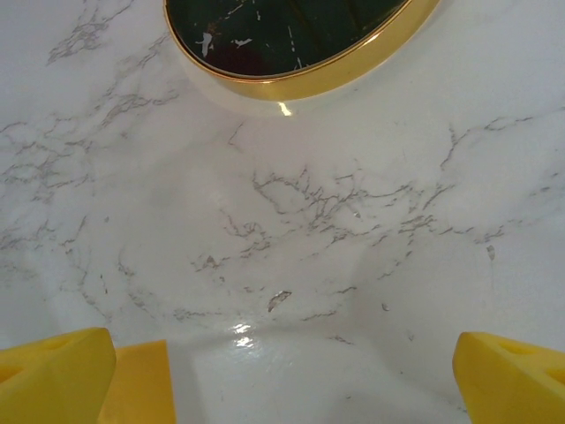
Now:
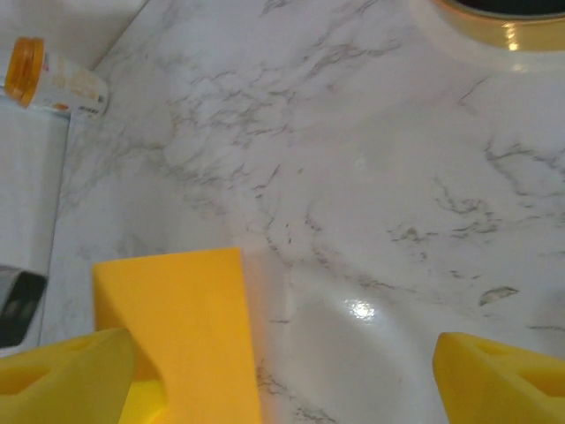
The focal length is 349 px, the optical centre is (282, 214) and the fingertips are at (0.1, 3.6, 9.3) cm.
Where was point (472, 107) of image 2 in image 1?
[238, 146]
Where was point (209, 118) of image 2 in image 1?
[2, 174]
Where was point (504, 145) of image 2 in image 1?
[264, 175]
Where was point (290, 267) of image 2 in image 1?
[110, 318]
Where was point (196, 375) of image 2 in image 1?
out of view
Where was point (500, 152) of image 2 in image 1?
[263, 181]
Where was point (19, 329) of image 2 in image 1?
out of view
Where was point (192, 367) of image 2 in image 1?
out of view
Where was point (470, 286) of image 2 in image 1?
[260, 297]
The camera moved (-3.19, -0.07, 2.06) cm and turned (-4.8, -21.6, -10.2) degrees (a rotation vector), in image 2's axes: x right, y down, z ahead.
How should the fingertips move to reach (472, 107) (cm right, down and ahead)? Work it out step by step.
In image 1: (238, 146)
Lens distortion: small
Corrected for the turn = (238, 146) rotated by (4.8, 21.6, 10.2) degrees = (388, 117)
Shift in x = 388 - 472 = -84 px
Pixels from centre = 388 - 282 = 106 px
Depth = (focal length * move right - pixels from centre * move ahead) / shift = (349 * (-3.19) - 106 * 2.06) / (-84) = (-1113.31 - 218.36) / (-84) = -1331.67 / (-84) = 15.9 cm
Right of the camera = (x - centre x) * depth / focal length = (472 - 282) * 15.9 / 349 = 8.7 cm
Down from the camera = (y - centre y) * depth / focal length = (107 - 214) * 15.9 / 349 = -4.9 cm
Offset = (right, down, depth) - fingertips = (8.7, -4.9, 15.9) - (0.1, 3.6, 9.3) = (8.6, -8.5, 6.6) cm
Is that point where the fingertips would close? no
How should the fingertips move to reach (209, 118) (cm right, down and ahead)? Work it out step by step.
In image 1: (2, 174)
Lens distortion: small, but the shift is too small to rely on once the turn is undone
Estimated depth: about 30.9 cm
Right of the camera = (x - centre x) * depth / focal length = (209 - 282) * 30.9 / 349 = -6.5 cm
Down from the camera = (y - centre y) * depth / focal length = (118 - 214) * 30.9 / 349 = -8.5 cm
Offset = (right, down, depth) - fingertips = (-6.5, -8.5, 30.9) - (0.1, 3.6, 9.3) = (-6.6, -12.1, 21.6) cm
Is that point where the fingertips would close? no
